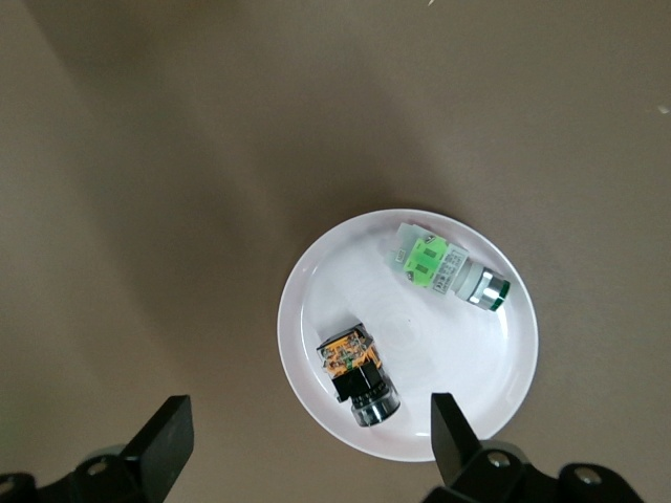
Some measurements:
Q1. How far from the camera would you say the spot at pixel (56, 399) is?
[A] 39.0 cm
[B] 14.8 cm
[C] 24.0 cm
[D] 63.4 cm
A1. A

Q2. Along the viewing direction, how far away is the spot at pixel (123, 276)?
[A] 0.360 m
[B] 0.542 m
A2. A

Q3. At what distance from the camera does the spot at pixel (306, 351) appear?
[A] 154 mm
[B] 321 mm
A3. B

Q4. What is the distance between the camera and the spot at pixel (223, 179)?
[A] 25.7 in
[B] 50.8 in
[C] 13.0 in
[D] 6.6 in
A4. C

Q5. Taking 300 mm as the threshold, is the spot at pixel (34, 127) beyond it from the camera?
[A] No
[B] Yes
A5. B

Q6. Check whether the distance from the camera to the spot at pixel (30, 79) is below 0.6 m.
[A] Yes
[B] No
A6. A

